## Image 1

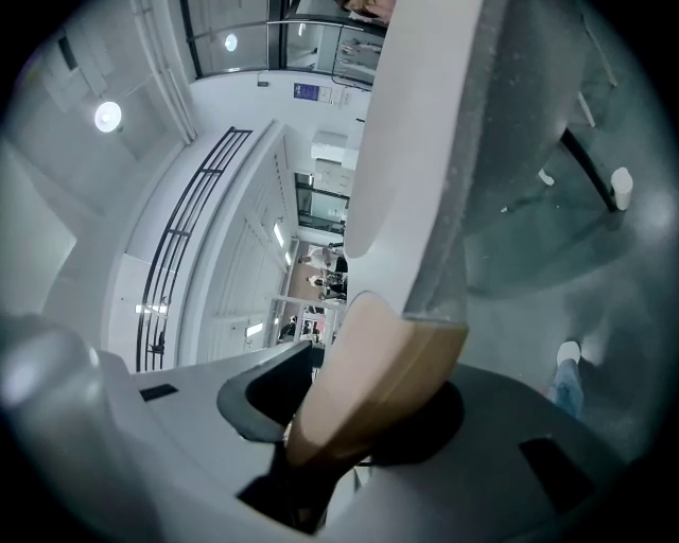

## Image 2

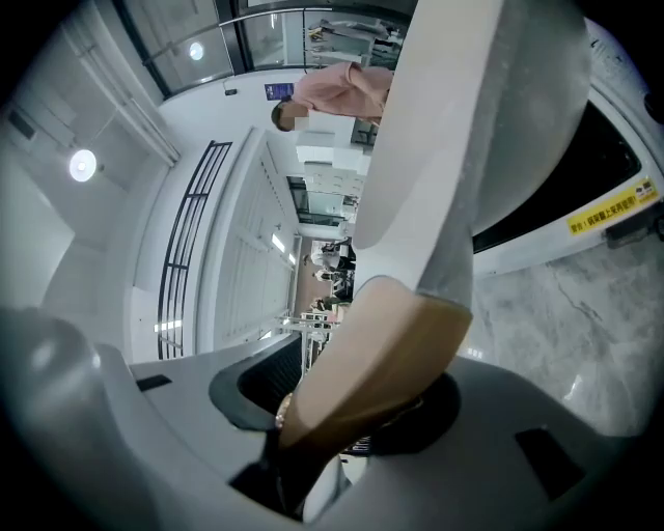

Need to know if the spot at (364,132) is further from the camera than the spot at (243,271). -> no
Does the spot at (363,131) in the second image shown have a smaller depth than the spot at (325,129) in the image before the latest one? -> yes
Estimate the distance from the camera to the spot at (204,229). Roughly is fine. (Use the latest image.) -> about 6 feet
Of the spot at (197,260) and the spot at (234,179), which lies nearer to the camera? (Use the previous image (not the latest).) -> the spot at (197,260)
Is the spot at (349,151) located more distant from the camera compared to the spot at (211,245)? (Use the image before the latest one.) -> yes
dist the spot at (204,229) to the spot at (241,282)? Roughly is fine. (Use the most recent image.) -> about 4 feet
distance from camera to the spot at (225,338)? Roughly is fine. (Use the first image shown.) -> about 8 feet
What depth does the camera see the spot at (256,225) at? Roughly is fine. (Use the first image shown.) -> about 9 feet
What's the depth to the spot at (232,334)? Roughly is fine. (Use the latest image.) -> about 7 feet
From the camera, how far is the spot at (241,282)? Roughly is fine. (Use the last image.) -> about 8 feet
